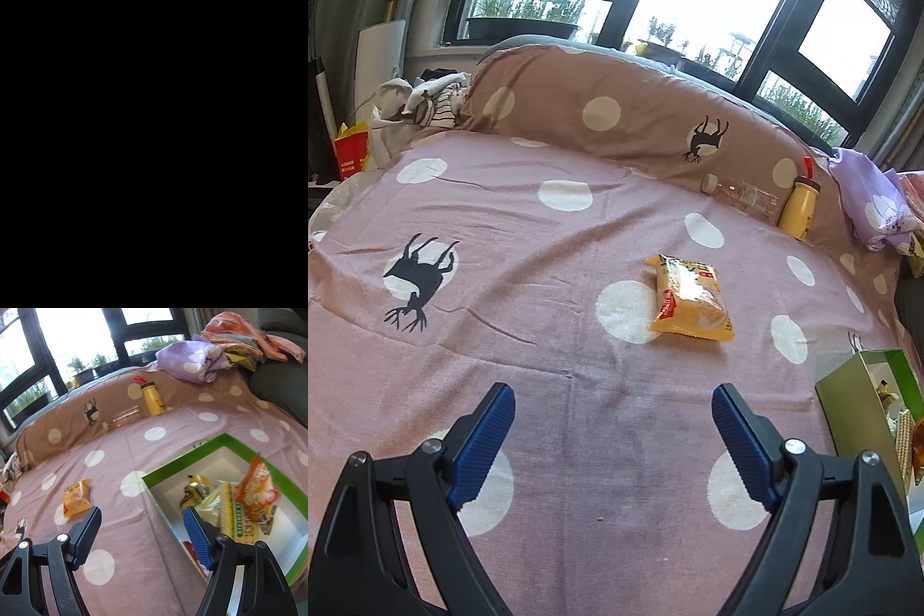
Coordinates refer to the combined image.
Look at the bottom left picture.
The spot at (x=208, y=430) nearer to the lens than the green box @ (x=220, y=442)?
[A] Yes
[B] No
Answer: B
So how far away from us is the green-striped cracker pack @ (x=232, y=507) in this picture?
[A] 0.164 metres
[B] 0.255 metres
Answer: A
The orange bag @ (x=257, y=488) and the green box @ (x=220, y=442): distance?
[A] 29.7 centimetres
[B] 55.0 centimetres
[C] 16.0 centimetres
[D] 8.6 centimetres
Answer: C
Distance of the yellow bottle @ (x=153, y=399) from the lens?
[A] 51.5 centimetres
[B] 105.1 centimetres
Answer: A
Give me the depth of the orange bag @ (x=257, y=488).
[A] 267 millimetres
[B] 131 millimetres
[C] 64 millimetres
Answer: B
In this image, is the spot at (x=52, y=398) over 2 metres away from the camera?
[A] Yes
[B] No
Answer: B
